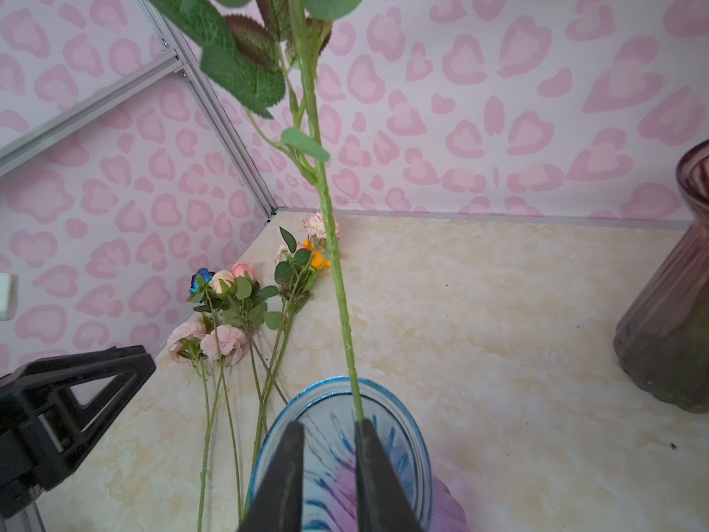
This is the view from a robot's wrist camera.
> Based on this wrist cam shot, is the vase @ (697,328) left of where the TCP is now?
No.
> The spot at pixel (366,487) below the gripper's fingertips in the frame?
Yes.
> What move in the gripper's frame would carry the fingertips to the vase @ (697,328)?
Right: 0.293 meters / down: 0.068 meters / forward: 0.131 meters.
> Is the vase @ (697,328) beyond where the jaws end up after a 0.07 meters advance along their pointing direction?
Yes.
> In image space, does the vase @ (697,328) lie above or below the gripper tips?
Above.
